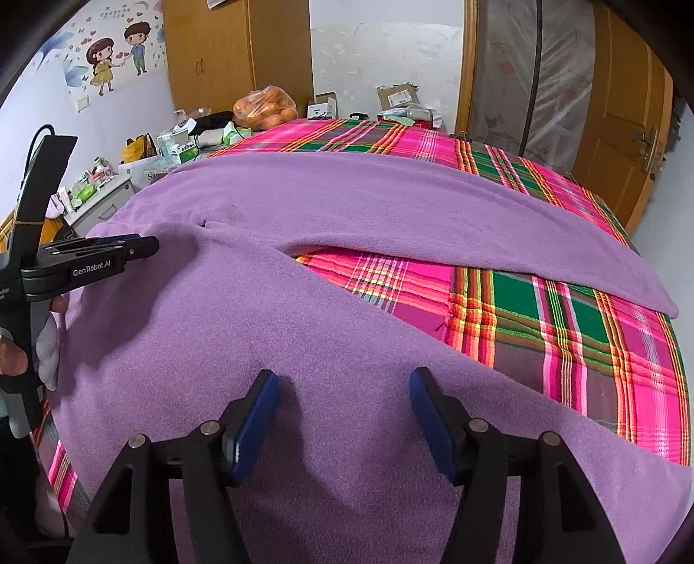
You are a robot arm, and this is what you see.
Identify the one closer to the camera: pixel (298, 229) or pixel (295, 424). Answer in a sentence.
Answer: From the camera's viewpoint, the closer of pixel (298, 229) and pixel (295, 424) is pixel (295, 424).
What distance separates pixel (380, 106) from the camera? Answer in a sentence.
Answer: The distance from the camera to pixel (380, 106) is 127.5 centimetres.
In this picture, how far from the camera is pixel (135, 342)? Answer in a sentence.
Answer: Relative to the camera, pixel (135, 342) sits at a depth of 13.4 centimetres.
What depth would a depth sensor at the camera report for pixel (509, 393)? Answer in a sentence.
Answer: The depth at pixel (509, 393) is 10.7 centimetres.
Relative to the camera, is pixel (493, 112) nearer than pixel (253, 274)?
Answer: no
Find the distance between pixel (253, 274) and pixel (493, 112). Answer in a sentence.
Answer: The 3D distance between pixel (253, 274) and pixel (493, 112) comes to 184.2 centimetres.
